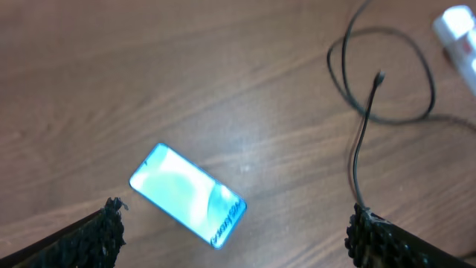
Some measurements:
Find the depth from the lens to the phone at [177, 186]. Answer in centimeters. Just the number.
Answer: 33.7
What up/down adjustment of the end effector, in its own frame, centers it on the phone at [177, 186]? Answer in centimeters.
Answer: 14.1 down
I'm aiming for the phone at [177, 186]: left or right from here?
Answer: left
